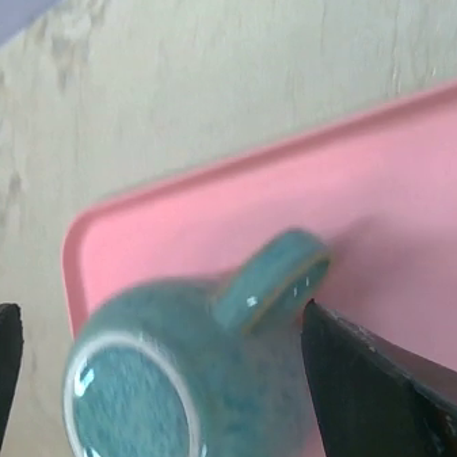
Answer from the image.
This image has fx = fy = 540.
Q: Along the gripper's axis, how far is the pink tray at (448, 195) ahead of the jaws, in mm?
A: Depth-wise, along the approach, the pink tray at (448, 195) lies in front of the fingers by 70 mm.
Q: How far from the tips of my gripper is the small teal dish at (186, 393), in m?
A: The small teal dish at (186, 393) lies roughly 0.054 m from the fingertips.
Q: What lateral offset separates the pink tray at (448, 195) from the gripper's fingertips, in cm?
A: The arm's lateral step to align the jaws with the pink tray at (448, 195) is 11.4 cm to the right.
